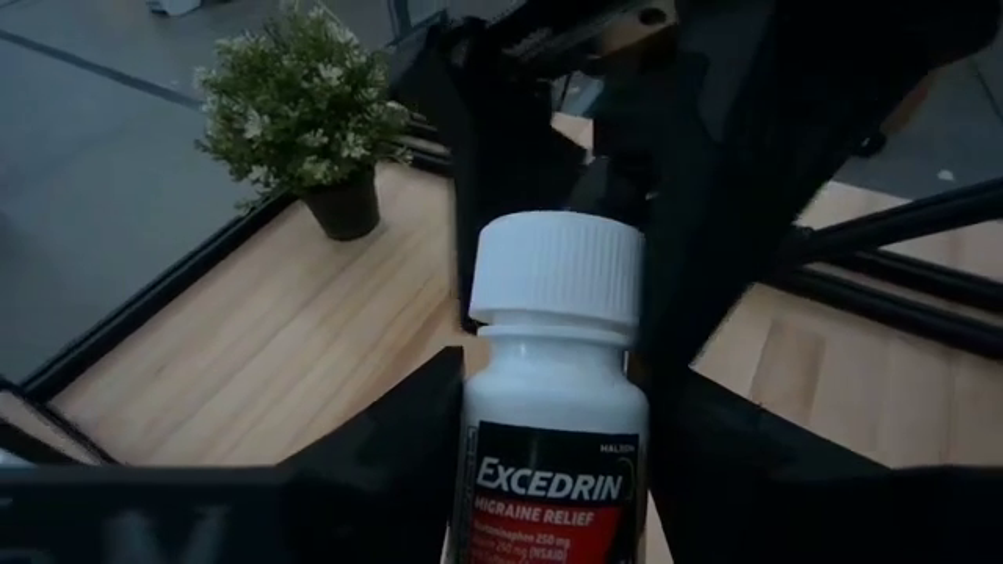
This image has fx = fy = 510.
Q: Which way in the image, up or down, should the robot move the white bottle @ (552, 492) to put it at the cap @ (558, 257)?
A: up
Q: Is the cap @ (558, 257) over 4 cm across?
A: no
